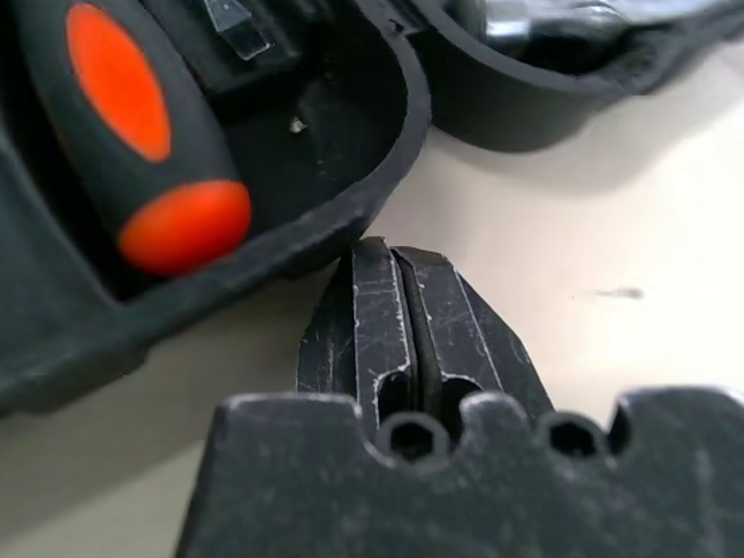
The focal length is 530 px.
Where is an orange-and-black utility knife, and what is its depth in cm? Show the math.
Position in the image: (136, 125)
Endpoints: (48, 114), (173, 48)
Size in pixels = √((173 - 48)² + (114 - 48)²) = 141 px
Physical size ≈ 2.2 cm
Depth = focal length × physical size / size in pixels = 530 × 2.2 / 141 = 8.3 cm
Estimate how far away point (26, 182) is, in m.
0.074
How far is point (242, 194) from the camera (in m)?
0.083
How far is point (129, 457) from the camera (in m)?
0.084
